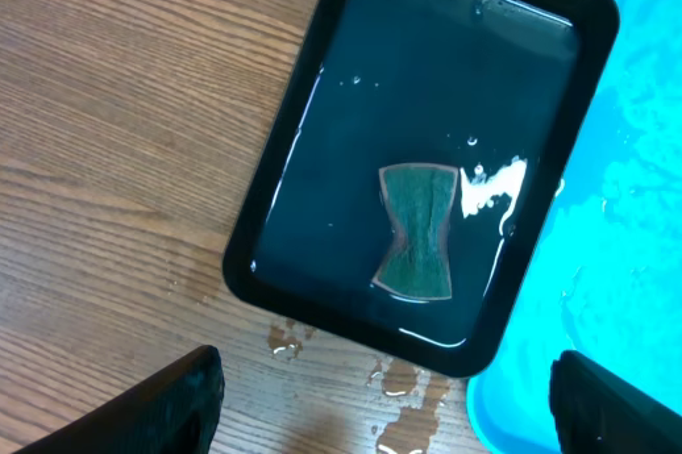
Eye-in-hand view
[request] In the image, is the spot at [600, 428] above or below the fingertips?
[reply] Below
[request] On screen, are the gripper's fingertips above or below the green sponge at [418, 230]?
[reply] Below
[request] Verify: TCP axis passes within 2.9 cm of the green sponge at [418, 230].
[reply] No
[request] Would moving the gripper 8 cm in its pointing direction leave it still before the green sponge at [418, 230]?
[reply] Yes
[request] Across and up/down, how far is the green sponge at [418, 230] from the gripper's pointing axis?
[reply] 2.0 cm right, then 6.3 cm down
